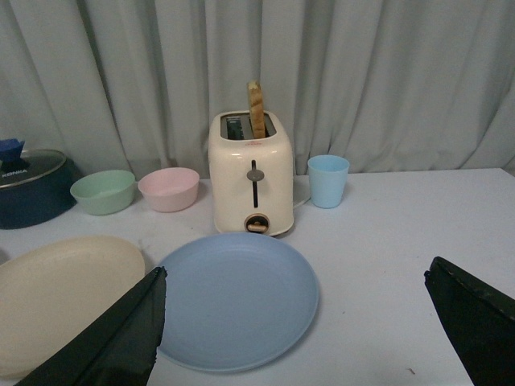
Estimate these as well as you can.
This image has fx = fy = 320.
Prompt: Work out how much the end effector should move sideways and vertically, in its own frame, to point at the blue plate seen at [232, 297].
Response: 0.042 m to the left and 0.261 m down

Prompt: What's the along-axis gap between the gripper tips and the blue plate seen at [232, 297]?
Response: 0.228 m

